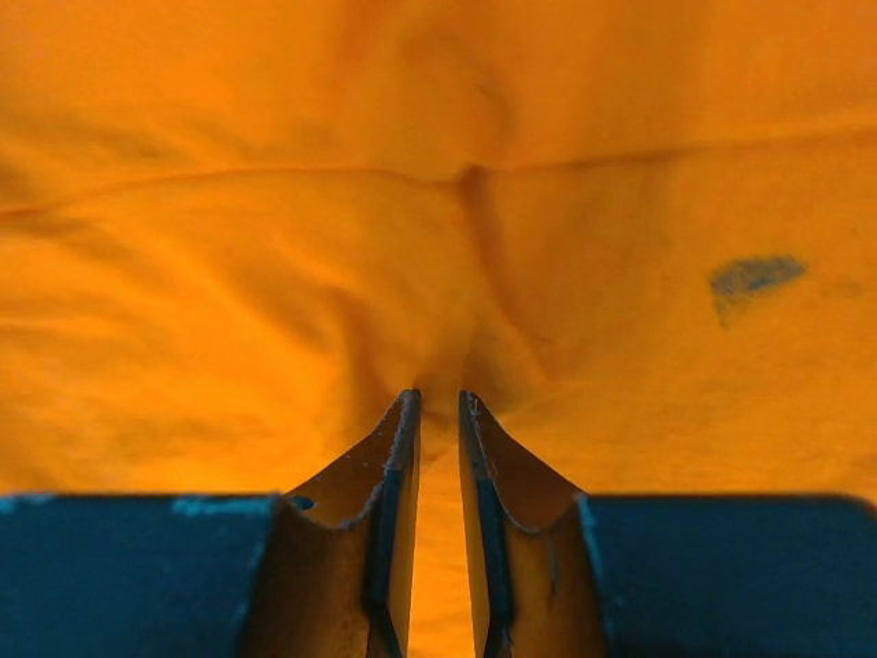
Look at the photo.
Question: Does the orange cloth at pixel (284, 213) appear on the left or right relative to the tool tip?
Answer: left

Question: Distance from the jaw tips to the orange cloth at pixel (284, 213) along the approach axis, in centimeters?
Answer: roughly 3.9cm

